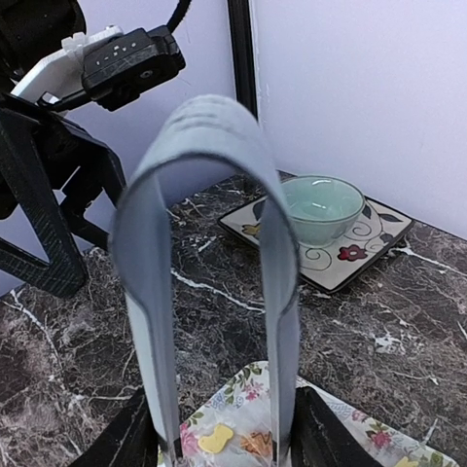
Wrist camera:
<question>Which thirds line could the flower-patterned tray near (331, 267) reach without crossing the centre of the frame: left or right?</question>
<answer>Right</answer>
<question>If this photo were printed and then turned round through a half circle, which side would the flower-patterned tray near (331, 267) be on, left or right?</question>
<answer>Left</answer>
